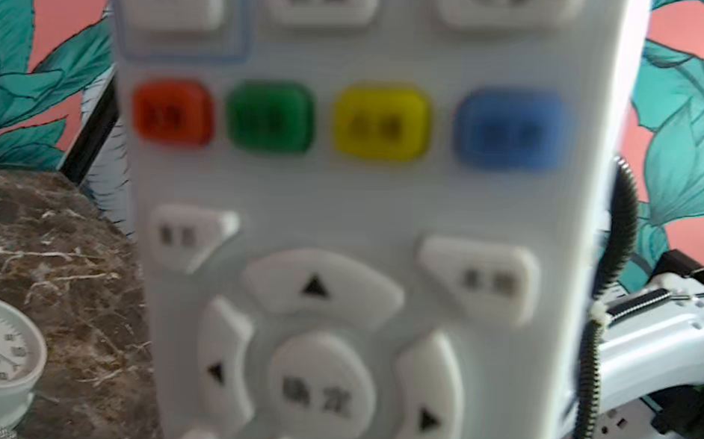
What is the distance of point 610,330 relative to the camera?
0.31 metres

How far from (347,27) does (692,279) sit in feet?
1.30

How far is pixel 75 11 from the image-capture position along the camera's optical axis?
0.72m

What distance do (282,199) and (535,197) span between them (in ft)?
0.08

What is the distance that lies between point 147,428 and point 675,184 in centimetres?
72.5

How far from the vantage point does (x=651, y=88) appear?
2.316 feet

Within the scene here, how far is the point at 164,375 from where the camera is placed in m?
0.06

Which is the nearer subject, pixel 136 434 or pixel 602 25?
pixel 602 25

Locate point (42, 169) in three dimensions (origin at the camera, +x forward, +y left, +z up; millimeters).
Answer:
(783, 491, 72)

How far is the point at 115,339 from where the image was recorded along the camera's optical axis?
0.58m

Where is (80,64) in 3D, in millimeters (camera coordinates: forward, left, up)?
(774, 418, 218)

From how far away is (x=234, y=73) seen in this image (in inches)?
1.93

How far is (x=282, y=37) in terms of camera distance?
48mm

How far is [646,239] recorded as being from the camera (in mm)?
720

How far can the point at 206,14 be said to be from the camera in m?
0.05

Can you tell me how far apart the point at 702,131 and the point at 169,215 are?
2.647 ft

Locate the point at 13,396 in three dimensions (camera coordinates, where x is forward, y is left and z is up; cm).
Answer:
(37.1, 26.7, -13.1)

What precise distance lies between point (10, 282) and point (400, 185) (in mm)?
624

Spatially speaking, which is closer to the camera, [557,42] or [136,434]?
[557,42]
